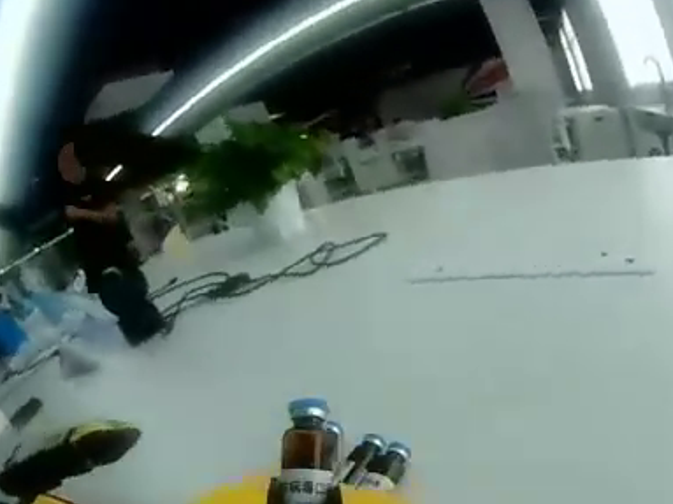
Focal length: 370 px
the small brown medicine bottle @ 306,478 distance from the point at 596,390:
19 centimeters
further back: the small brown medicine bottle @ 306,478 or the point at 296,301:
the point at 296,301
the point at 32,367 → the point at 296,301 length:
79 centimeters
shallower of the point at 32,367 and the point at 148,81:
the point at 32,367
